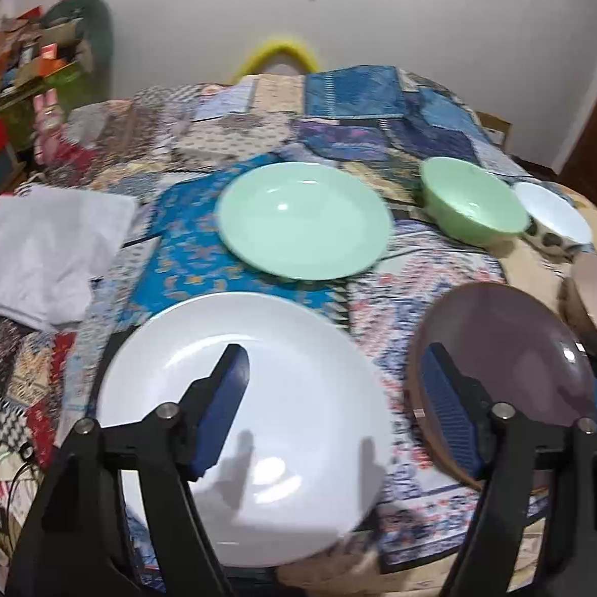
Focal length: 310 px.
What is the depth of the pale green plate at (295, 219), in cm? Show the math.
Physical size ≈ 18.3 cm
Edges: (216, 216), (391, 226)
Apparent size = √((391 - 216)² + (226 - 216)²) = 175 px
Distance from the camera = focal length · physical size / apparent size = 310 · 18.3 / 175 = 32.4 cm
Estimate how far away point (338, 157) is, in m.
0.440
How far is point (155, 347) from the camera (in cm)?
19.2
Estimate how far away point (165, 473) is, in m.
0.048
